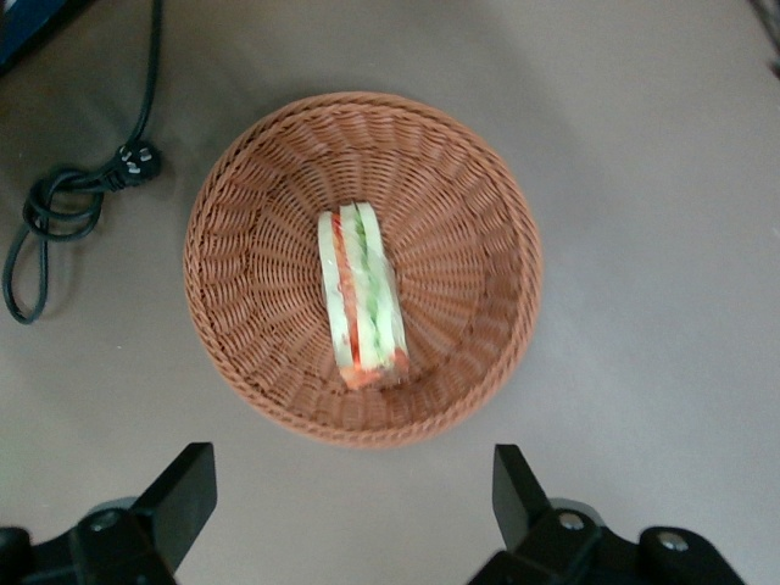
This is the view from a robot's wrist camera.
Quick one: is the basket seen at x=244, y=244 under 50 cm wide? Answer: Yep.
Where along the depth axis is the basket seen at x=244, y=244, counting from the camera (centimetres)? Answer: 42.5 cm or so.
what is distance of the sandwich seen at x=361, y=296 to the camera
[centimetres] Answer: It's roughly 34.4 cm from the lens.
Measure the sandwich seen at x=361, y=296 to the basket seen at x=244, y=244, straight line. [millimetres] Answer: roughly 146 mm
